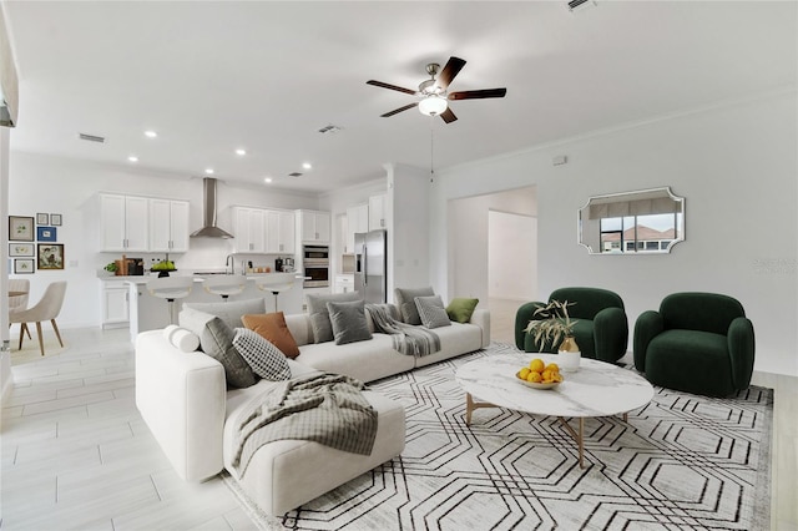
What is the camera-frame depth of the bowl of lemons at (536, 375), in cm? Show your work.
Edge pixels: (518, 370), (562, 381)
Actual size parallel to the image plane ≈ 29.2 cm
Size in the image = √((562 − 518)² + (381 − 370)²) = 45 px
Focal length ≈ 380 px
Depth = focal length × actual size ÷ size in the image = 380 × 29.2 ÷ 45 = 246.6 cm
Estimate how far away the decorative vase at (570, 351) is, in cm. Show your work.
Edge pixels: (569, 335), (569, 372)
Actual size parallel to the image plane ≈ 26.9 cm
Size in the image = 372 − 335 = 37 px
Depth = focal length × actual size ÷ size in the image = 380 × 26.9 ÷ 37 = 276.3 cm
